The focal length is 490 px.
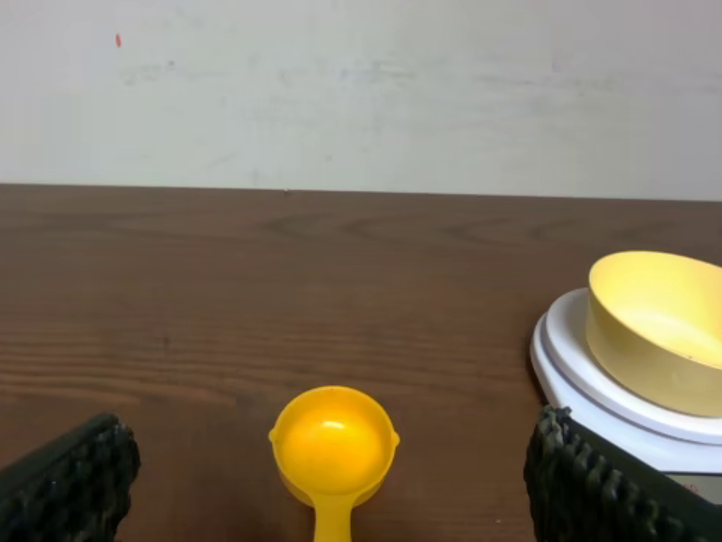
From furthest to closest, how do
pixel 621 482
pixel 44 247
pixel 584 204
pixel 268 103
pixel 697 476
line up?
pixel 584 204
pixel 268 103
pixel 44 247
pixel 697 476
pixel 621 482

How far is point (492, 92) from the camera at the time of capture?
569 mm

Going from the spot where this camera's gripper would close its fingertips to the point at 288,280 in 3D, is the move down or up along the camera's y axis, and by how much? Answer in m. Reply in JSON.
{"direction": "up", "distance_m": 0.025}

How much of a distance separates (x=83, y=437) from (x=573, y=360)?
0.984 ft

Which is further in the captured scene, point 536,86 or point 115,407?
point 536,86

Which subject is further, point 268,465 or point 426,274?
point 426,274

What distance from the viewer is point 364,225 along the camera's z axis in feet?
1.758

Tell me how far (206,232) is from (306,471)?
0.306 meters

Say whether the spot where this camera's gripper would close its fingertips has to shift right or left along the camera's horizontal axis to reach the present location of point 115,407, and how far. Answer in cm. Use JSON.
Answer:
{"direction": "left", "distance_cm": 14.9}

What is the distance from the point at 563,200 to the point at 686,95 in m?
0.180

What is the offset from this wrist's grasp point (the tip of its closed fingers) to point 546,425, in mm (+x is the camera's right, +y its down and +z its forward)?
(42, -3, 3)

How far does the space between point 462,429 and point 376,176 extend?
0.372m

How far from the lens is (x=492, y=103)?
576mm

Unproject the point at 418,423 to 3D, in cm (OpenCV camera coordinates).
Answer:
(3.6, 9.5, 30.8)

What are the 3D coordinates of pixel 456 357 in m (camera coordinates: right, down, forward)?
(0.070, 0.063, 0.363)

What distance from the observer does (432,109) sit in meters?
0.572

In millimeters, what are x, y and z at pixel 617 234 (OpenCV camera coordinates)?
(286, -41, 559)

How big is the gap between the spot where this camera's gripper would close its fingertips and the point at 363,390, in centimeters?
23.8

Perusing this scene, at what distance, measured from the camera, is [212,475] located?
0.265m

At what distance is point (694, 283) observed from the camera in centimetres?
33.8

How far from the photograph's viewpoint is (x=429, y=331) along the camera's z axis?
387mm

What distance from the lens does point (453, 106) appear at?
0.572 meters

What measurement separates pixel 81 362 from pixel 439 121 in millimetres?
450

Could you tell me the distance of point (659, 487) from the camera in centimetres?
7.0

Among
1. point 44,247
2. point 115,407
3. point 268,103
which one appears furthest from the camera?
point 268,103

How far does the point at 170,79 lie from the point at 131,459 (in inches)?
20.59

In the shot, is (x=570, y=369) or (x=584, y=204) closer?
(x=570, y=369)
